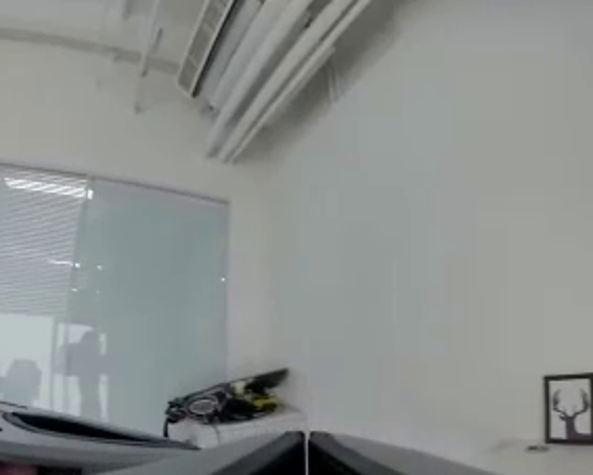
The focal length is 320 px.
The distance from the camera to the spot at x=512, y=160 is 93 cm.
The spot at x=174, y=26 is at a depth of 207 cm.
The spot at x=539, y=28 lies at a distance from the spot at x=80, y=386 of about 277 cm.
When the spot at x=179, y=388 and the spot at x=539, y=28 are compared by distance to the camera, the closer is the spot at x=539, y=28.
